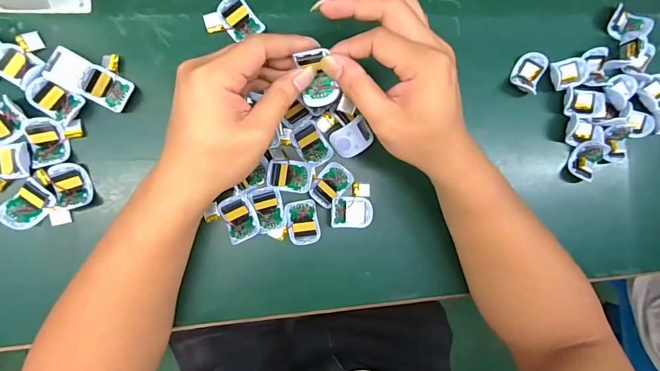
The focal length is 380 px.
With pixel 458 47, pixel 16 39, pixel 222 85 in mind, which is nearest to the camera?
pixel 222 85

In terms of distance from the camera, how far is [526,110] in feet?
1.375

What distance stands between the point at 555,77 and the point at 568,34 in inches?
2.20

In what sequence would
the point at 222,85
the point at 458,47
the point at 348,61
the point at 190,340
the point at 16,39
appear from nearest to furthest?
the point at 222,85
the point at 348,61
the point at 16,39
the point at 458,47
the point at 190,340

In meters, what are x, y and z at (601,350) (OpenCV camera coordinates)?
(0.237, 0.144, 0.329)

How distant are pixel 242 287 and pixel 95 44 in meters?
0.270

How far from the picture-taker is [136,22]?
351mm

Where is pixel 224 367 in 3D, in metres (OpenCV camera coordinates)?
(-0.132, 0.229, 0.476)

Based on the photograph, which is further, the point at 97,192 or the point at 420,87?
the point at 97,192

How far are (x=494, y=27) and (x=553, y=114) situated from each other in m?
0.117

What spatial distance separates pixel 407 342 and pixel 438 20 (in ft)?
1.332

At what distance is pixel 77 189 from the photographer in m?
0.339

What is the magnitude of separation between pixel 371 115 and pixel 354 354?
0.362 meters

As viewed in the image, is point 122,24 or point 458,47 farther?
point 458,47

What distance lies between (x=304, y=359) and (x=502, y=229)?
325 mm

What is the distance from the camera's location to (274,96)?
0.907 ft

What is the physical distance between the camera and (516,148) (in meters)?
0.410

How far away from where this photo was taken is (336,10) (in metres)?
0.278

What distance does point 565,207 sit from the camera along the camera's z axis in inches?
16.45

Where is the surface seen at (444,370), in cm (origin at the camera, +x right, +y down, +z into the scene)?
(16.4, 26.3, 53.9)

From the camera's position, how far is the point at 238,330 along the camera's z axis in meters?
0.495

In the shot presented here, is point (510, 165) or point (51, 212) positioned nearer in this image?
point (51, 212)

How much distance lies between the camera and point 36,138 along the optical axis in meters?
0.336
